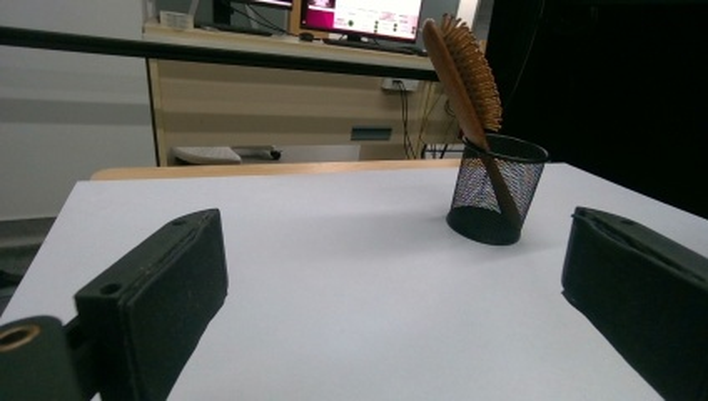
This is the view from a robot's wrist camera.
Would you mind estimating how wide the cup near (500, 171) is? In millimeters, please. About 77 mm.
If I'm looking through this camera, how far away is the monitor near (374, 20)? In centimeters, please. Roughly 181.4 cm.
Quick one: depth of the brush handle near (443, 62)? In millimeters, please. Looks like 323 mm.
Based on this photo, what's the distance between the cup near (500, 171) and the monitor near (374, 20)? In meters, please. 1.703 m or so.
